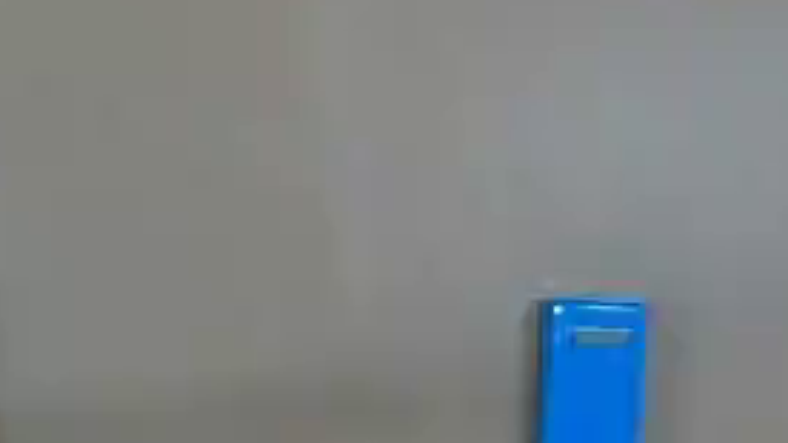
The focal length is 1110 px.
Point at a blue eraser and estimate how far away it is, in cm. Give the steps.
Location: (595, 341)
Endpoints: (540, 400), (643, 403)
Size in pixels = sqrt((643 - 540)^2 + (403 - 400)^2) = 103 px
Real size: about 5.4 cm
Distance = focal length * real size / size in pixels = 1110 * 5.4 / 103 = 58.2 cm
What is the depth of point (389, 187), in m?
0.603
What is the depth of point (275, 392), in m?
0.610
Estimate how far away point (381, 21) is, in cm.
59.7
